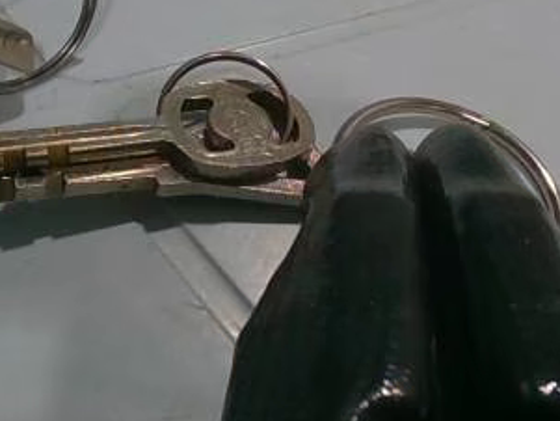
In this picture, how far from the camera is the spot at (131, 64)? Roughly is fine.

12 cm

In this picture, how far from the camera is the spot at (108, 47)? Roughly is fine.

12 cm

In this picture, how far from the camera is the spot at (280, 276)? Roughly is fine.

9 cm

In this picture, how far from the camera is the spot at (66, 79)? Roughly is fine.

12 cm

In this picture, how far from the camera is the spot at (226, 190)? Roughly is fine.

10 cm

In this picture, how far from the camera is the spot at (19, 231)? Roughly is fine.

10 cm

